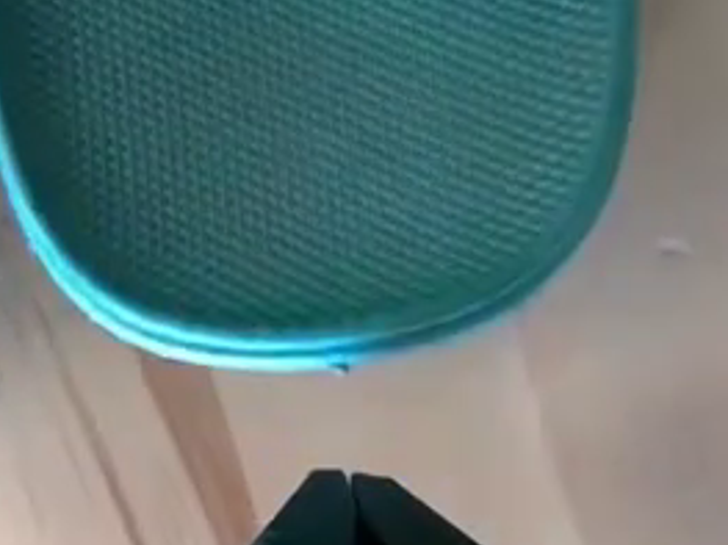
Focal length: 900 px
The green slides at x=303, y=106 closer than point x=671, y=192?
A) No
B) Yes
B)
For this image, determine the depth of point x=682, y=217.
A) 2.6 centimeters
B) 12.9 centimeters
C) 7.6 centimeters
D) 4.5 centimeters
B)
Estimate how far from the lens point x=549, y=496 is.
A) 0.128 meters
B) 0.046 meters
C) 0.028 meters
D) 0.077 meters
A)
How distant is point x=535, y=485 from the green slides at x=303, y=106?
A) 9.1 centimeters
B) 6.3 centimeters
B)
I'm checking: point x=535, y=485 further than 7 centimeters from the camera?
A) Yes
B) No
A)
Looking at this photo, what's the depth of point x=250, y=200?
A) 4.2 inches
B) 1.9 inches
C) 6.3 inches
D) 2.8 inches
A)
